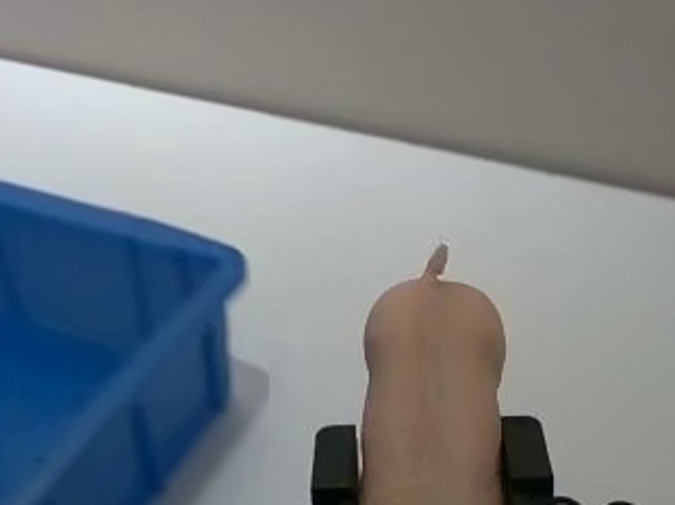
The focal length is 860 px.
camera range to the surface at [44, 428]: 361 mm.
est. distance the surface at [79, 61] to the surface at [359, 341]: 363 mm.
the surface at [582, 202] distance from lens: 504 mm.
